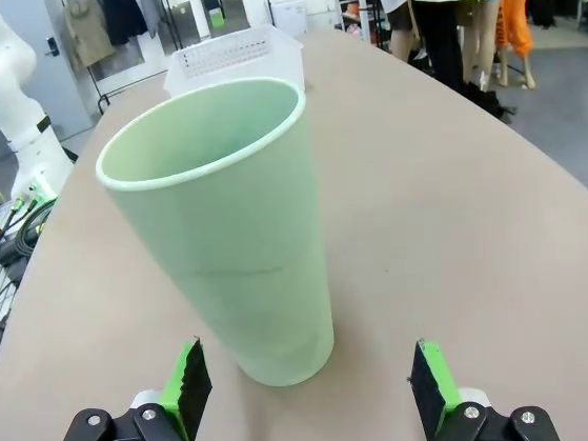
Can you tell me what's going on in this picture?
A pale green cup stands on a beige table in front of a gripper's two open fingers, with a white basket, part of a white robot arm and hanging clothes further back.

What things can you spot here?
A cup, a table, a white basket, gripper fingers, part of a white robot arm, cables, hanging clothes and mannequins.

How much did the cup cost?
I can't tell its price from a photo.

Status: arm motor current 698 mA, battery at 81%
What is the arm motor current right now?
698 mA

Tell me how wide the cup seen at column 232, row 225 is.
approx. 70 mm

